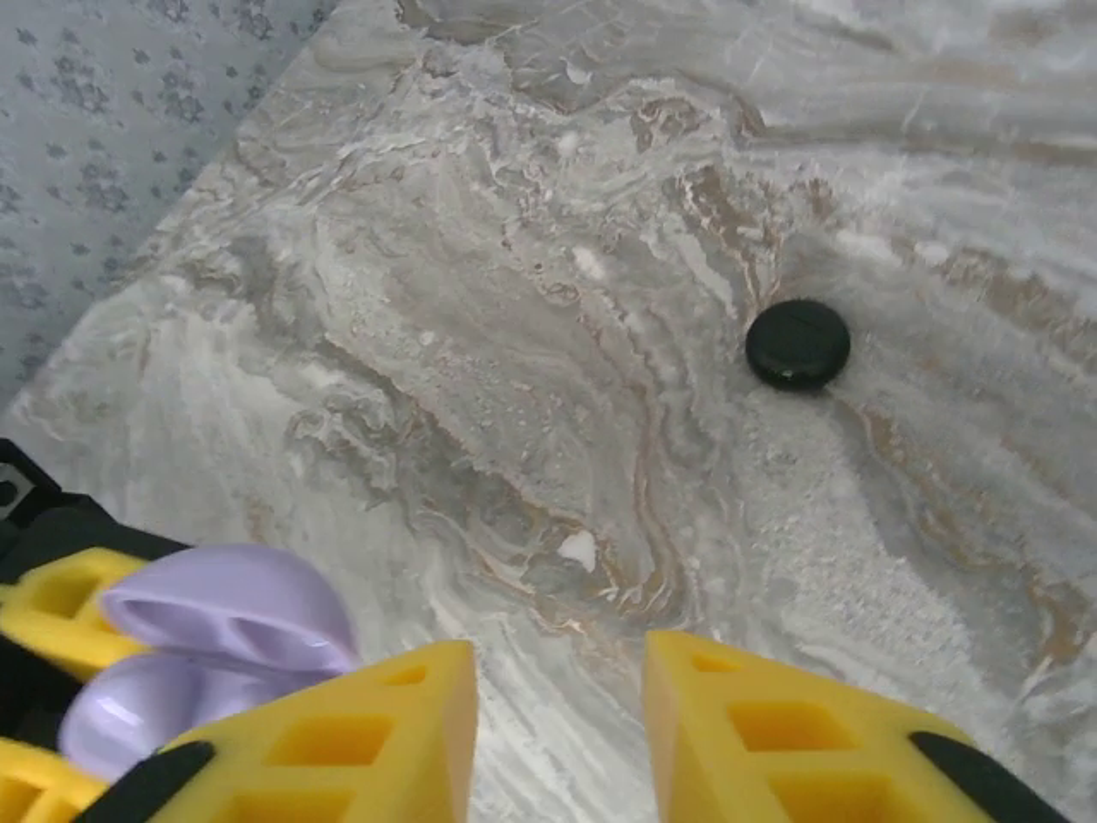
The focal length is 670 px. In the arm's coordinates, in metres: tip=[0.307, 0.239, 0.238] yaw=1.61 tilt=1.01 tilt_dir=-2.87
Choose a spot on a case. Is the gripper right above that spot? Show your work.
Case: pixel (223, 643)
Going straight down, the gripper lands at: (748, 748)
Offset right in the picture ≈ -0.061 m
Offset up in the picture ≈ 0.008 m
Picture right, in the arm's axes = (cos(yaw), sin(yaw)) = (cos(1.61), sin(1.61)) = (-0.039, 0.999)
Picture up, in the arm's axes = (-sin(yaw), cos(yaw)) = (-0.999, -0.039)
Move = offset right * picture right + offset up * picture up = -0.061 * (-0.039, 0.999) + 0.008 * (-0.999, -0.039) = (-0.006, -0.061) m
New position = tip + move = (0.307, 0.239) + (-0.006, -0.061) = (0.301, 0.178) m
Length of the move = sqrt((-0.006)^2 + (-0.061)^2) = 0.061 m
Lined up (within 0.02 m)? 0.061 >= 0.02, so no
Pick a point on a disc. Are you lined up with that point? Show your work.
Disc: pixel (797, 343)
Going straight down, the gripper lands at: (748, 748)
Offset right in the picture ≈ 0.055 m
Offset up in the picture ≈ 0.173 m
Picture right, in the arm's axes = (cos(yaw), sin(yaw)) = (cos(1.61), sin(1.61)) = (-0.039, 0.999)
Picture up, in the arm's axes = (-sin(yaw), cos(yaw)) = (-0.999, -0.039)
Move = offset right * picture right + offset up * picture up = 0.055 * (-0.039, 0.999) + 0.173 * (-0.999, -0.039) = (-0.175, 0.048) m
New position = tip + move = (0.307, 0.239) + (-0.175, 0.048) = (0.132, 0.287) m
Length of the move = sqrt((-0.175)^2 + 0.048^2) = 0.181 m
Lined up (within 0.02 m)? 0.181 >= 0.02, so no
